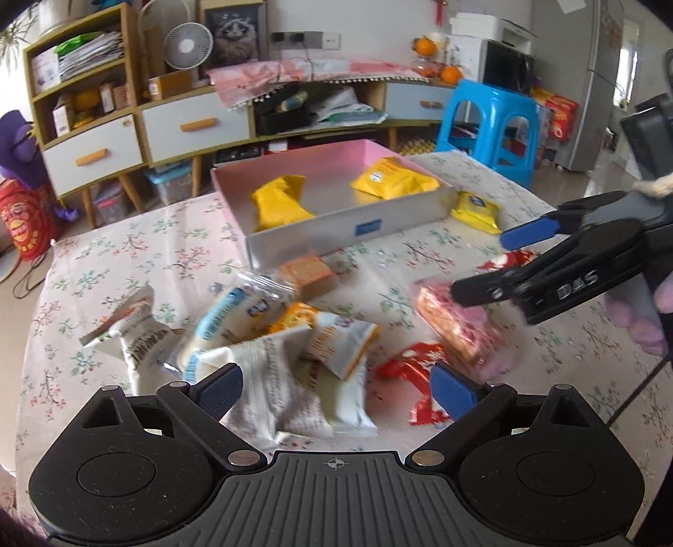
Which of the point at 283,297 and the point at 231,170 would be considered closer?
the point at 283,297

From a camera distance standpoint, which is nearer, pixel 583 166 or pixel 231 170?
pixel 231 170

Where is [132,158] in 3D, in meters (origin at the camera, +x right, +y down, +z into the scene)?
(-0.689, -0.444, 0.826)

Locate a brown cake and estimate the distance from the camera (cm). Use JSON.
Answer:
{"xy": [309, 274], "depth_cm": 27.2}

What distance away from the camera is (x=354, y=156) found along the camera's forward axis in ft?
1.564

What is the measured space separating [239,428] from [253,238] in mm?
162

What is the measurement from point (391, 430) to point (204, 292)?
0.680ft

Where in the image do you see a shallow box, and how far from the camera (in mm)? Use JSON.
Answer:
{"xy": [349, 236], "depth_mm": 318}

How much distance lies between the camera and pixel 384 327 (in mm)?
255

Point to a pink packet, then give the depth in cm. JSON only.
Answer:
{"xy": [459, 333], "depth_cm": 21.3}

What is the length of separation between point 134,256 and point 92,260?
0.238 feet

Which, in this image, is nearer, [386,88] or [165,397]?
[165,397]

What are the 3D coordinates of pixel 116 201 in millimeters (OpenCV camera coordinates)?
(-823, -330, 926)

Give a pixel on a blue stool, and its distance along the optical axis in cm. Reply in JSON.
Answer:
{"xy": [488, 122], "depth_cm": 94.2}

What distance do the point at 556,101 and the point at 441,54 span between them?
2.576ft

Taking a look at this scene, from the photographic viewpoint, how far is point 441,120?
124.8cm

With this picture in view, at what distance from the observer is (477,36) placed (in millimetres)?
1006

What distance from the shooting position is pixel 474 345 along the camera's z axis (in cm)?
20.5

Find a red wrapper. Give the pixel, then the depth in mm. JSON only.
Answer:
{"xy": [408, 366], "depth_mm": 198}

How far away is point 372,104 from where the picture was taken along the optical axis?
1144 mm

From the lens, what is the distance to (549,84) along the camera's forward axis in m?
1.309

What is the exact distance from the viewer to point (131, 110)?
0.723 m
